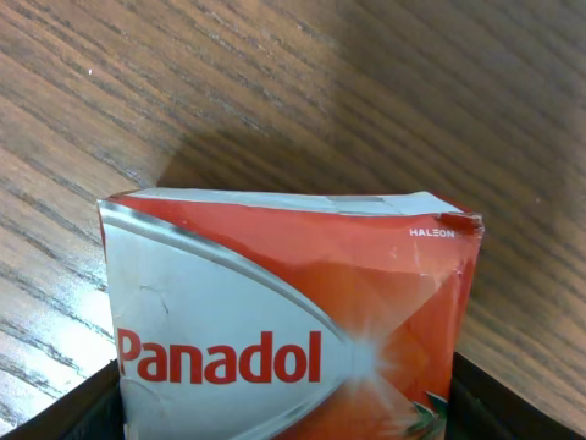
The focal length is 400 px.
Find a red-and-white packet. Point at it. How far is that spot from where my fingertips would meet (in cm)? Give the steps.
Where the fingertips would meet: at (276, 361), depth ≈ 9.5 cm
Red-and-white packet: at (289, 295), depth ≈ 7.1 cm
Forward = object depth - fingertip depth = 7.1 - 9.5 = -2.4 cm
Right of the fingertips ≈ 0.3 cm
Down from the fingertips ≈ -2.1 cm
Distance = sqrt(forward^2 + right^2 + down^2) = sqrt((-2.4)^2 + 0.3^2 + (-2.1)^2) = 3.2 cm
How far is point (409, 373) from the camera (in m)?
0.07
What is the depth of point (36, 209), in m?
0.10
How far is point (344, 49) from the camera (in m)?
0.10
